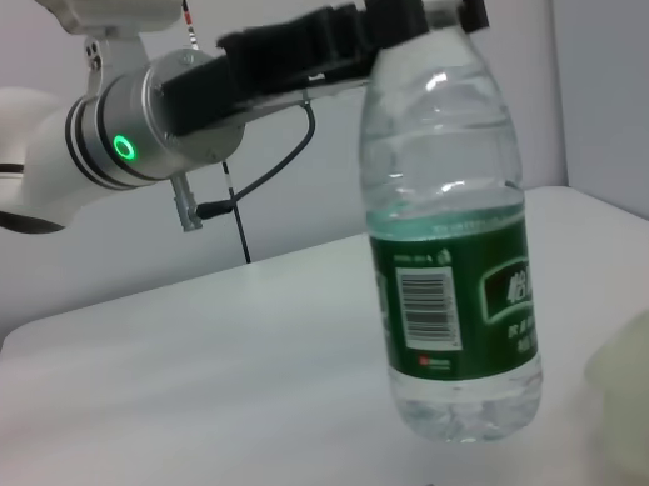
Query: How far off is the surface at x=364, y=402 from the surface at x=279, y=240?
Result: 13.1 inches.
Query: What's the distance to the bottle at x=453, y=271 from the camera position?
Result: 11.5 inches.
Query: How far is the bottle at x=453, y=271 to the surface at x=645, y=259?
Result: 15.7 inches.
